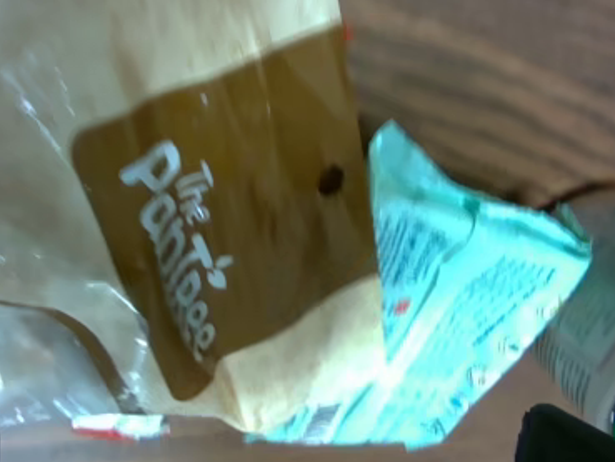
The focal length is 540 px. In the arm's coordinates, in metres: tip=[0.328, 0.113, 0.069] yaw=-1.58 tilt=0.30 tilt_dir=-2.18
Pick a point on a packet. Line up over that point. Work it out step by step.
Packet: pixel (484, 264)
Spot straight below the gripper: (223, 301)
Gap right in the image: about 0.072 m
Gap up in the image: about -0.007 m (as if seen from straight overhead; perspective puts the point's pixel above the landing spot)
Image right, in the arm's axes = (cos(yaw), sin(yaw)) = (cos(-1.58), sin(-1.58)) = (-0.009, -1.000)
Image up, in the arm's axes = (-sin(yaw), cos(yaw)) = (1.000, -0.009)
Move = gap right * image right + gap up * image up = 0.072 * (-0.009, -1.000) + (-0.007) * (1.000, -0.009) = (-0.008, -0.072) m
Target = tip + move = (0.328, 0.113) + (-0.008, -0.072) = (0.320, 0.041) m
Distance to move = sqrt((-0.008)^2 + (-0.072)^2) = 0.072 m
Lined up already (within 0.02 m)? 0.072 >= 0.02, so no
